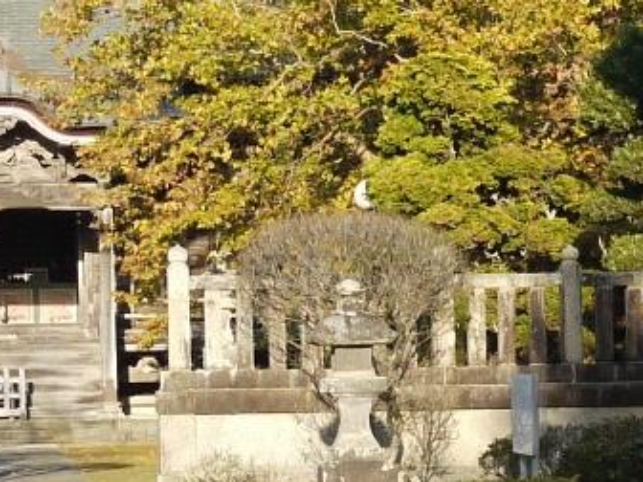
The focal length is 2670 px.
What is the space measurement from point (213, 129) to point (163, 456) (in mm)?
8618

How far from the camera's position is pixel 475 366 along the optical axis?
22177 millimetres

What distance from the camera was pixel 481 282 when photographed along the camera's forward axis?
72.9 ft

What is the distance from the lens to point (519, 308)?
2307 cm

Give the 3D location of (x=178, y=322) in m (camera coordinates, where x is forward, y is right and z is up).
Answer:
(21.52, -1.12, -0.64)

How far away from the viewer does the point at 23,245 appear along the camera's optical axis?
41987 millimetres

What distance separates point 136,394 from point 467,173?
10.6 meters

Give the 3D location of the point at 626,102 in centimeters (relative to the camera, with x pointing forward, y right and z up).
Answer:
(2625, 302, 137)

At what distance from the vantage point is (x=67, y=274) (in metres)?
42.1

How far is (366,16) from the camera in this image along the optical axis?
93.3 feet

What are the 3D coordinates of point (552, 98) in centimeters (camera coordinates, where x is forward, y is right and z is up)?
(2876, 249, 154)

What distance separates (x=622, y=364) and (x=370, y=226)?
3007 millimetres

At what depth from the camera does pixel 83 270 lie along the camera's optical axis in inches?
1508

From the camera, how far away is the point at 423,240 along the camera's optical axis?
2057cm

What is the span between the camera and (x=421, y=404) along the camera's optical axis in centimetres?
2142
